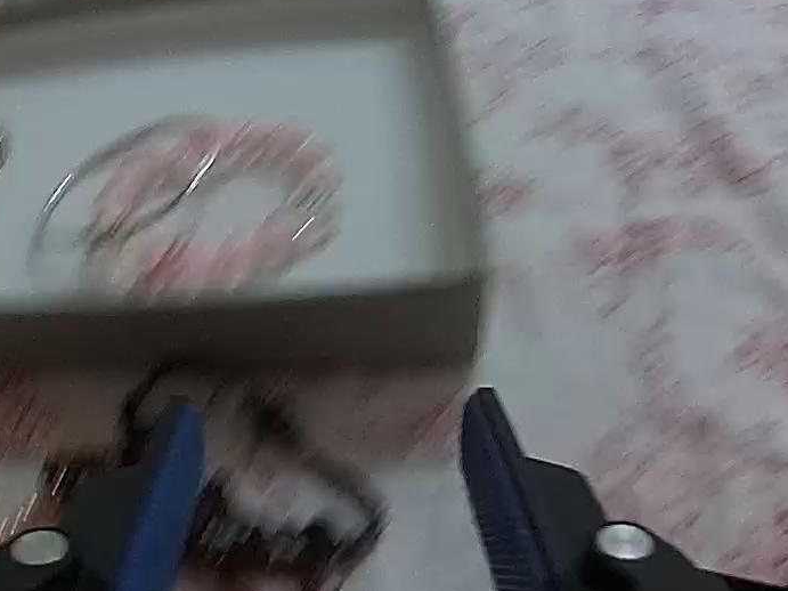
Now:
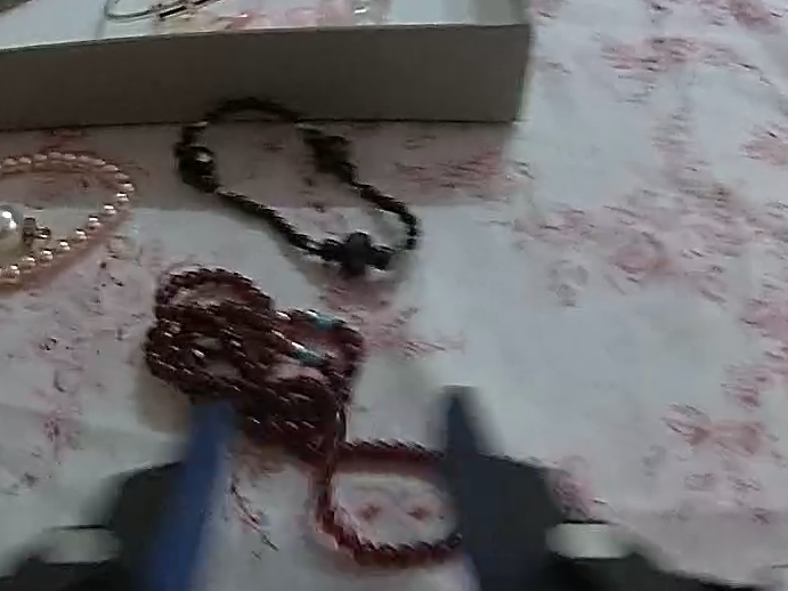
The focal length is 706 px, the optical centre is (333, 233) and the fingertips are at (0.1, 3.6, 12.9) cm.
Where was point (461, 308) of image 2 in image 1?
out of view
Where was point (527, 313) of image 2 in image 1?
out of view
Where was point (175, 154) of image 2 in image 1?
[115, 428]
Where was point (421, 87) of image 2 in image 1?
[368, 342]
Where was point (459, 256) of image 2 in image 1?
[414, 536]
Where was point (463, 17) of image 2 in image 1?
[414, 246]
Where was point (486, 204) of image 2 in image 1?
[444, 469]
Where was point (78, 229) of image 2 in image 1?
[19, 503]
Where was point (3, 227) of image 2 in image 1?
out of view
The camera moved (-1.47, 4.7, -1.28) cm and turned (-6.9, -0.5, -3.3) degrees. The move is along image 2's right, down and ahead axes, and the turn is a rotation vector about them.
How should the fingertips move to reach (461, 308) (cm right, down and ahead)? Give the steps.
In image 1: out of view, so can't triangulate
Depth ≈ 16.4 cm
Right of the camera = (x - centre x) · depth / focal length = (461 - 333) · 16.4 / 706 = 3.0 cm
Down from the camera = (y - centre y) · depth / focal length = (308 - 233) · 16.4 / 706 = 1.7 cm
From the fingertips = (right, down, depth) - fingertips = (3.0, 1.7, 16.4) - (0.1, 3.6, 12.9) = (2.9, -1.9, 3.5) cm
Between the fingers? no
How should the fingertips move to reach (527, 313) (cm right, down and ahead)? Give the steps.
In image 1: out of view, so can't triangulate
Depth ≈ 16.2 cm
Right of the camera ≈ 4.6 cm
Down from the camera ≈ 1.9 cm
From the fingertips = (right, down, depth) - fingertips = (4.6, 1.9, 16.2) - (0.1, 3.6, 12.9) = (4.5, -1.7, 3.3) cm
Between the fingers? no
